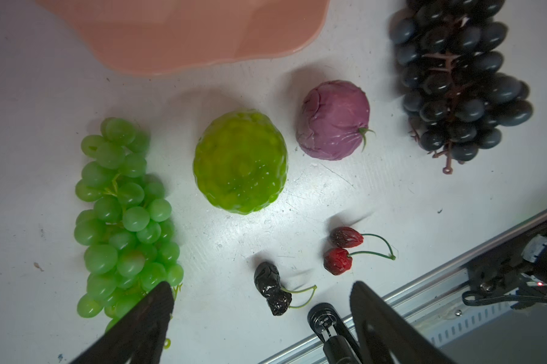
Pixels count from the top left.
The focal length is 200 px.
Q1. When pixel columns are numbered from the right, which object has the smaller column index, the lime-green ball at <241, 150> or the mauve ball at <336, 108>?
[1] the lime-green ball
[2] the mauve ball
A1. 2

Q2. If a bug swapped left and right in a detector, which object would it wrongly call the left one, the lime-green ball at <241, 150> or the mauve ball at <336, 108>?
[1] the lime-green ball
[2] the mauve ball
A2. 2

